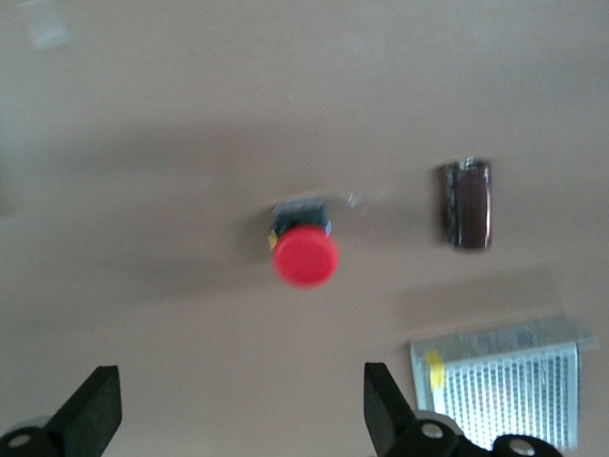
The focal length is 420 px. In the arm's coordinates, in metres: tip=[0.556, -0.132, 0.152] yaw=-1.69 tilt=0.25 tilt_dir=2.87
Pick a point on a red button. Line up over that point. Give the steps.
Red button: pixel (306, 254)
Spot straight below the gripper: (264, 228)
Offset right in the image ≈ 0.029 m
Offset up in the image ≈ 0.013 m, ignoring height (the point only appears below the landing spot because of the viewpoint)
Image right, in the arm's axes = (cos(yaw), sin(yaw)) = (cos(-1.69), sin(-1.69)) = (-0.119, -0.993)
Image up, in the arm's axes = (-sin(yaw), cos(yaw)) = (0.993, -0.119)
Move = offset right · image right + offset up · image up = 0.029 · (-0.119, -0.993) + 0.013 · (0.993, -0.119) = (0.009, -0.030) m
Target = tip + move = (0.556, -0.132) + (0.009, -0.030) = (0.565, -0.162) m
Length of the move = √(0.009² + (-0.030)²) = 0.031 m
Already lined up (within 0.02 m)? 0.031 ≥ 0.02, so no
